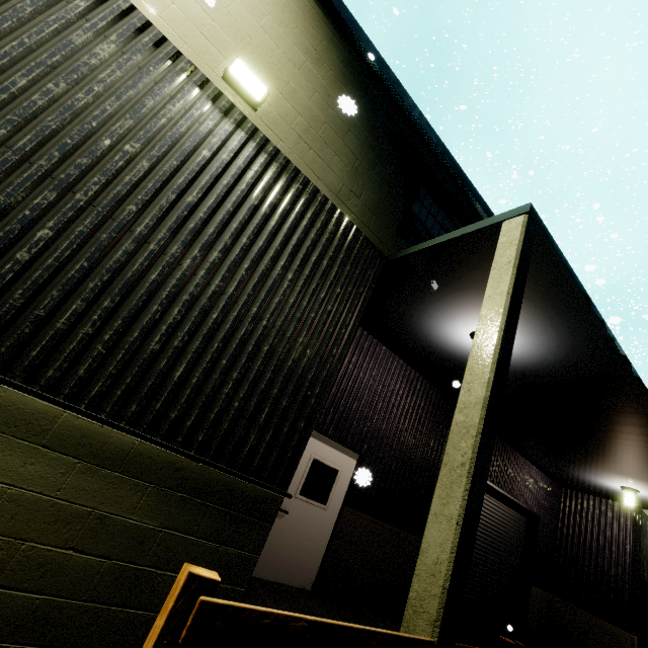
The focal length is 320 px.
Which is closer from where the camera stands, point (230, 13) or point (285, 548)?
point (230, 13)

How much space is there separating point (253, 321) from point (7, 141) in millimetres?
2440

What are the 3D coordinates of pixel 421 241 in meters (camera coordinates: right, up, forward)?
(1.71, 1.45, 5.68)

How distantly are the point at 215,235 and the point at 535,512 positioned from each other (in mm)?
12886

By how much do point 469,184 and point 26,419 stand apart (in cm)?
718

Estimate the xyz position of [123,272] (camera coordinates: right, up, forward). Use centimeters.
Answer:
(-180, 46, 290)

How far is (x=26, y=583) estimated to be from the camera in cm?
235

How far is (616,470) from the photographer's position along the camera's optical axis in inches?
326

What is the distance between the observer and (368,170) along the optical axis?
487 cm

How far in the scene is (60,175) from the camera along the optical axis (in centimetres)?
271

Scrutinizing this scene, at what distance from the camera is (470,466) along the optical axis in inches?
91.2

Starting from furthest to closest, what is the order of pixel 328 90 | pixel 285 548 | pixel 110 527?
pixel 285 548 > pixel 328 90 > pixel 110 527

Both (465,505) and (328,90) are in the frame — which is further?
(328,90)

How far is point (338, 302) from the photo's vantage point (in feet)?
14.1

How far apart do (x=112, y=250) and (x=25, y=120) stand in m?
1.16

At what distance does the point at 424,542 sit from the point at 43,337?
324 centimetres

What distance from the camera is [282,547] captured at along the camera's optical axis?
5.68 metres

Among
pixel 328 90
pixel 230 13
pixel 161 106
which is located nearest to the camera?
pixel 161 106

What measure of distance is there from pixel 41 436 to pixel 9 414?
0.87ft

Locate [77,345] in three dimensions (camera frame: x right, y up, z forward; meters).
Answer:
(-2.03, -0.18, 2.66)

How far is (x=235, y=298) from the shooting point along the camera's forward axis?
3.48 metres

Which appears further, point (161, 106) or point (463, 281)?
point (463, 281)

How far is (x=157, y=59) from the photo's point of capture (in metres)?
3.27
